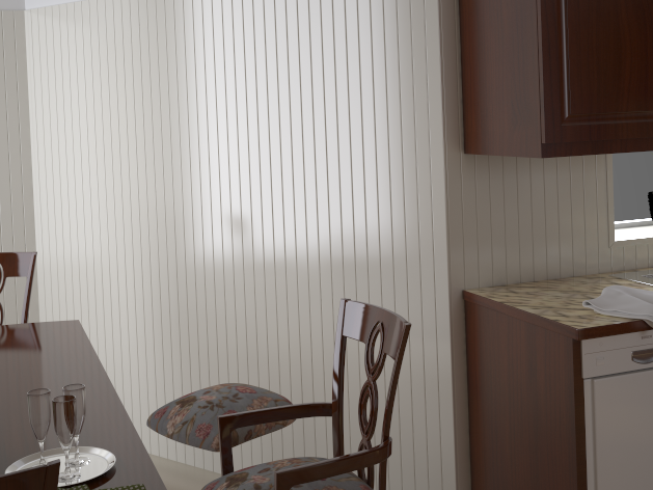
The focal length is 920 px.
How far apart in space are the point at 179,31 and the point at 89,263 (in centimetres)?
116

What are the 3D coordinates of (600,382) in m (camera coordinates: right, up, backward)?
(0.74, -0.37, -2.54)

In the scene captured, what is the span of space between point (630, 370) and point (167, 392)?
2.01 metres

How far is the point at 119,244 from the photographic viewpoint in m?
3.97

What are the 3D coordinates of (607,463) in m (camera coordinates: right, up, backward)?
(0.76, -0.58, -2.57)

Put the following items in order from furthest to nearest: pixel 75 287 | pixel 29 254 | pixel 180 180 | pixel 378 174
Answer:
pixel 75 287 > pixel 180 180 > pixel 29 254 > pixel 378 174

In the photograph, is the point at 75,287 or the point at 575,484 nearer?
the point at 575,484

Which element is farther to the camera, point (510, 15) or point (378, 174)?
point (378, 174)

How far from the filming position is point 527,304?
2.78m

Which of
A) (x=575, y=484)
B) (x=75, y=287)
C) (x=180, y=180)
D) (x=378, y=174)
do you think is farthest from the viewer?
(x=75, y=287)

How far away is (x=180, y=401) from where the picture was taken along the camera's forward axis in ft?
8.99

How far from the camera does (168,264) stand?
12.5 ft

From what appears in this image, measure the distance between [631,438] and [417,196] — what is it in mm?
972

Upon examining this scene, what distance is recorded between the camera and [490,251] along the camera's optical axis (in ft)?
10.0

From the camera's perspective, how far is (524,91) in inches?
103

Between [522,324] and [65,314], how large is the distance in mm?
2337

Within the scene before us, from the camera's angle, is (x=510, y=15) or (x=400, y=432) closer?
(x=510, y=15)

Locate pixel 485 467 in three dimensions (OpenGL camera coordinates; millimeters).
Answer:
(504, -700, -3025)

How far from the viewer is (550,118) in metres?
2.55

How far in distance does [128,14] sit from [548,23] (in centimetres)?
194

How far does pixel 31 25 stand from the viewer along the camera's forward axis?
4.15m

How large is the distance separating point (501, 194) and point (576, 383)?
2.47 feet

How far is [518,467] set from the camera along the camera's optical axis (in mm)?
2835
